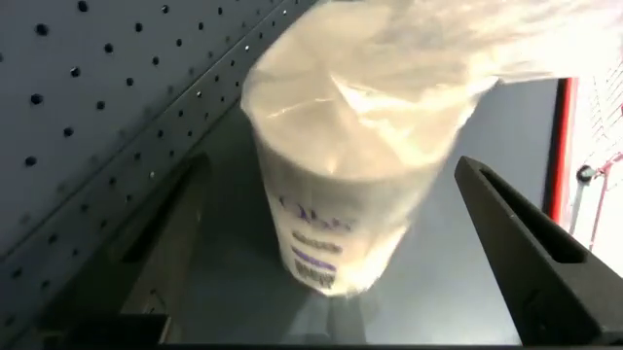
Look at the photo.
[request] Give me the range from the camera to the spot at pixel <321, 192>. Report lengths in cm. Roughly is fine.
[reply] 9 centimeters from the camera.
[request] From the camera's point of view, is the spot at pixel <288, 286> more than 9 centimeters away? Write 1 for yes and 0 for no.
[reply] 1
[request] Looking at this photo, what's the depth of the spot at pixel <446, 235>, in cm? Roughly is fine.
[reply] Around 22 centimeters.
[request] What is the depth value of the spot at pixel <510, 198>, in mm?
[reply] About 98 millimeters from the camera.
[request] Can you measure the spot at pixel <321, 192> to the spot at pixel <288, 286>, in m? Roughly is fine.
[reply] Best guess: 0.15 meters.
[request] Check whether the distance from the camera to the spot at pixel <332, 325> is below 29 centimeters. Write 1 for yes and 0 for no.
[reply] 1
